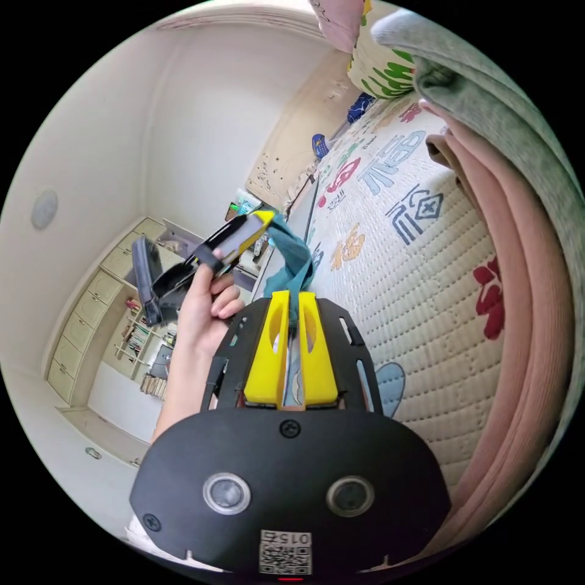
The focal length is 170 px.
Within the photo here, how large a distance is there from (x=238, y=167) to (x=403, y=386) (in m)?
2.78

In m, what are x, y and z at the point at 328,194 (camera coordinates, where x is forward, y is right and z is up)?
(0.500, 0.122, 0.335)

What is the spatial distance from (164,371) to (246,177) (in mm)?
3350

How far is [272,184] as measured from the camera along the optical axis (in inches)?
81.04

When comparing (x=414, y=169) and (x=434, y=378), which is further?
(x=414, y=169)

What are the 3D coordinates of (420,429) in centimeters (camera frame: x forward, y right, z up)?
(6.9, 8.0, -8.1)

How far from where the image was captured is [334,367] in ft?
0.23

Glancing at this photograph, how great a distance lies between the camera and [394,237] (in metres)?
0.17

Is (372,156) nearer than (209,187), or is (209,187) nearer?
(372,156)

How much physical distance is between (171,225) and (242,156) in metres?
2.13

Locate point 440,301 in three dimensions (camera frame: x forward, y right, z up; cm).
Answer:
(9.7, 10.8, -0.3)

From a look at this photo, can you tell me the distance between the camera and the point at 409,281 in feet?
0.43

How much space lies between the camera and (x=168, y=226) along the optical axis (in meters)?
2.96

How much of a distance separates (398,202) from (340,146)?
3.778ft

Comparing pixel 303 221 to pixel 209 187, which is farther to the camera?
pixel 209 187

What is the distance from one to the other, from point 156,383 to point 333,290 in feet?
10.16

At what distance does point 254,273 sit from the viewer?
2893mm

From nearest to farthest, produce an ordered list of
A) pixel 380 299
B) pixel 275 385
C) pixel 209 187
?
pixel 275 385
pixel 380 299
pixel 209 187

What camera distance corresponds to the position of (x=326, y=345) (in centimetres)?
7.9

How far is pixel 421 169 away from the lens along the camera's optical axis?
0.493 ft

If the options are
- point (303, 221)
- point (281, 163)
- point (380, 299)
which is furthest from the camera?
point (281, 163)

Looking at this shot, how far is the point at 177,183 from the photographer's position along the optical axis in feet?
7.19

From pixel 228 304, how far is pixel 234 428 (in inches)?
6.57
